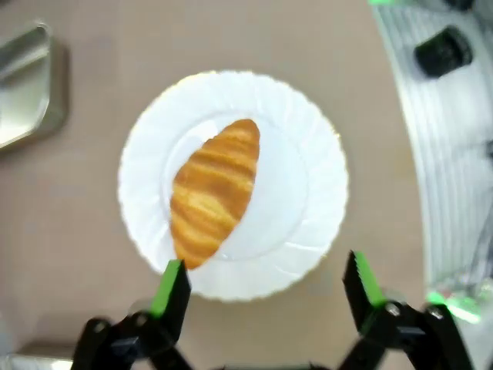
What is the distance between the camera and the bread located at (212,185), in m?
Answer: 0.224
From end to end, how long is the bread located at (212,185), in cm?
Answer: 12.6
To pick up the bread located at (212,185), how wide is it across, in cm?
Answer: 6.5
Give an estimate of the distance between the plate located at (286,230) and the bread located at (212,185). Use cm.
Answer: 9.3
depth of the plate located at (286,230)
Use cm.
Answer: 27.2
